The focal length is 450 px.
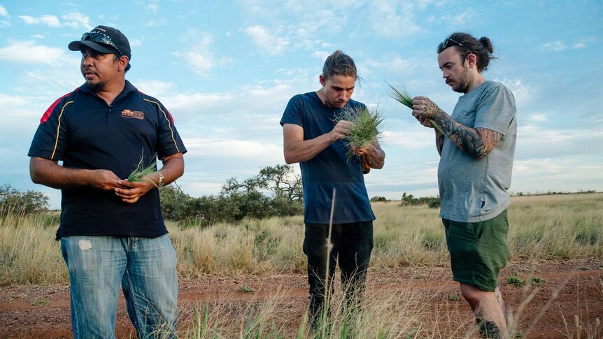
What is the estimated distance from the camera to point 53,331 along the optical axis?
15.7 ft

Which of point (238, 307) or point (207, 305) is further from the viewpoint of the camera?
point (238, 307)

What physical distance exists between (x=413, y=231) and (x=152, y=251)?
8.52 meters

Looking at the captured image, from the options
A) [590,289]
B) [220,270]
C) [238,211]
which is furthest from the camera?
[238,211]

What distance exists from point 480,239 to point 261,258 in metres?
5.98

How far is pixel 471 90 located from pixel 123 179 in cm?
248

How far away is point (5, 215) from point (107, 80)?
12159mm

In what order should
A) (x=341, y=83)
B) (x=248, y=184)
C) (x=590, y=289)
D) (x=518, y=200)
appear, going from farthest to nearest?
(x=518, y=200) → (x=248, y=184) → (x=590, y=289) → (x=341, y=83)

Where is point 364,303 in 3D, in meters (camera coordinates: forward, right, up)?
(3.34, 0.47, -0.98)

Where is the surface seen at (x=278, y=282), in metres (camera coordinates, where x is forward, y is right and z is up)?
(7.12, -0.37, -1.76)

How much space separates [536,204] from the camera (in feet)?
80.7

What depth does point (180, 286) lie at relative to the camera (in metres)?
6.79

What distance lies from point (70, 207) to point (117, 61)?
1026 mm

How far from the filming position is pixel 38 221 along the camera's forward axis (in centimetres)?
1196

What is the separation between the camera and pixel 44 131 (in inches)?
113

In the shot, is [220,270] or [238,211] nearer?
[220,270]

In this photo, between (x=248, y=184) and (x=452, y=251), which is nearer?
(x=452, y=251)

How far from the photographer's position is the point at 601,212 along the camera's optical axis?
14.7 metres

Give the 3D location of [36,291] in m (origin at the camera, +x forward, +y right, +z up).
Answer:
(6.50, -3.80, -1.74)

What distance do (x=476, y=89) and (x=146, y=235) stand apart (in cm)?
245

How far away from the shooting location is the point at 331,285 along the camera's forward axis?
2.75 meters

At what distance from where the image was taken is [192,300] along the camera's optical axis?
19.2ft

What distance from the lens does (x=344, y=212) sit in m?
3.49
